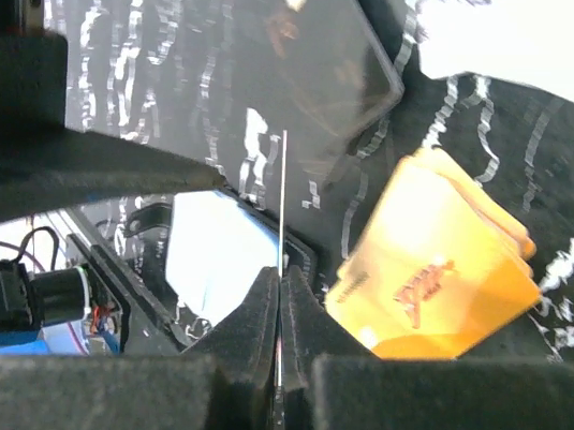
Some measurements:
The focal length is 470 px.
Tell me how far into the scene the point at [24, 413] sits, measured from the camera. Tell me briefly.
The depth is 1.2 in.

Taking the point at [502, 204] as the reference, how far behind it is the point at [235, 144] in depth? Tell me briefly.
The point at [235, 144] is farther by 5.1 in.

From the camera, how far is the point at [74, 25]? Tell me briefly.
Approximately 20.5 in.

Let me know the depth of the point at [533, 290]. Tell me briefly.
Maybe 5.8 in.

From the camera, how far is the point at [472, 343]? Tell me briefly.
The depth is 6.5 in.

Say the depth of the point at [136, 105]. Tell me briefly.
Its depth is about 16.2 in.

